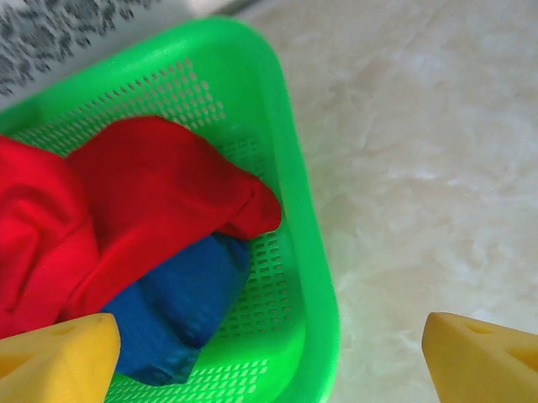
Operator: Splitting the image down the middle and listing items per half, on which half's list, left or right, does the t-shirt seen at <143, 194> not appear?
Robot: Right.
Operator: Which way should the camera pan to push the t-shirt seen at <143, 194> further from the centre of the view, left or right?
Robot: Right.
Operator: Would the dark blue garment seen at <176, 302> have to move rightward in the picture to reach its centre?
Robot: Yes.
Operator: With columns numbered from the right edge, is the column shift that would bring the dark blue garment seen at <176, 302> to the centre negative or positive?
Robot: Negative.
